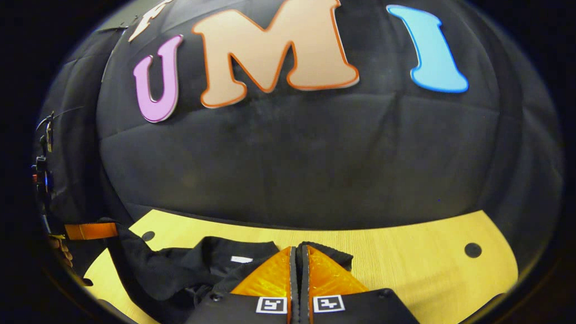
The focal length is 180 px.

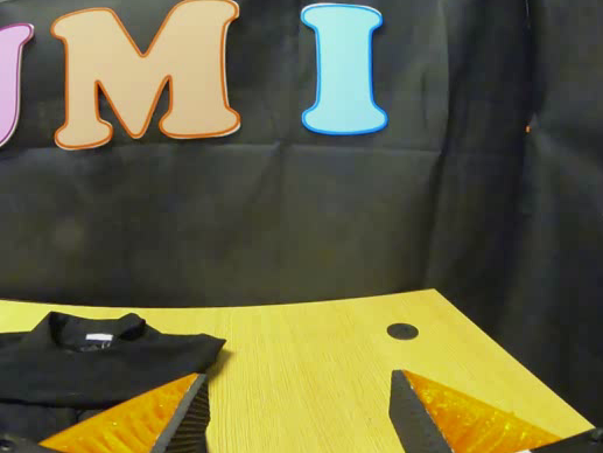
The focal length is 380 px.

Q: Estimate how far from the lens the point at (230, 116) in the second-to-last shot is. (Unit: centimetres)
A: The point at (230, 116) in the second-to-last shot has a depth from the camera of 39.1 centimeters.
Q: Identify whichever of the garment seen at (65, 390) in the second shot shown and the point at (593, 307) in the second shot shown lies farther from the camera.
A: Looking at the garment seen at (65, 390) in the second shot shown and the point at (593, 307) in the second shot shown, the one further back is the point at (593, 307) in the second shot shown.
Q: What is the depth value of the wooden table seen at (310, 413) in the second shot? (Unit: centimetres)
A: Measured from the camera, the wooden table seen at (310, 413) in the second shot is 38.1 centimeters away.
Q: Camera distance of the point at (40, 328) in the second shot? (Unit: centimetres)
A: The image puts the point at (40, 328) in the second shot at a depth of 46.9 centimeters.
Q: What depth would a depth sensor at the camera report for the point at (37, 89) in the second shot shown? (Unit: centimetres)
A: The distance from the camera to the point at (37, 89) in the second shot shown comes out to 55.8 centimeters.
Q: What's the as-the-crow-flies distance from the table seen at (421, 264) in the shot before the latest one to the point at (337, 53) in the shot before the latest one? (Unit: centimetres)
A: The estimated distance from the point at (337, 53) in the shot before the latest one to the table seen at (421, 264) in the shot before the latest one is 49.2 centimeters.
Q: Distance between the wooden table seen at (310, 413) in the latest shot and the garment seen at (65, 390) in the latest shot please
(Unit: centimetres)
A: The distance separating the wooden table seen at (310, 413) in the latest shot and the garment seen at (65, 390) in the latest shot is roughly 29.4 centimeters.
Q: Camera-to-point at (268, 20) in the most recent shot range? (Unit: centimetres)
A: The camera is separated from the point at (268, 20) in the most recent shot by 61.5 centimeters.
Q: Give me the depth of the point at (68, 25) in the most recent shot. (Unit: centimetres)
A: The camera depth at the point at (68, 25) in the most recent shot is 52.9 centimeters.
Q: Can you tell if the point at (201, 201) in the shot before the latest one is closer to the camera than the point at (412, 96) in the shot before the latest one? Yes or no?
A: no
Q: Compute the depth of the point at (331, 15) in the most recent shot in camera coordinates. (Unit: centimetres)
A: Judging by eye, the point at (331, 15) in the most recent shot is 63.4 centimeters from the camera.
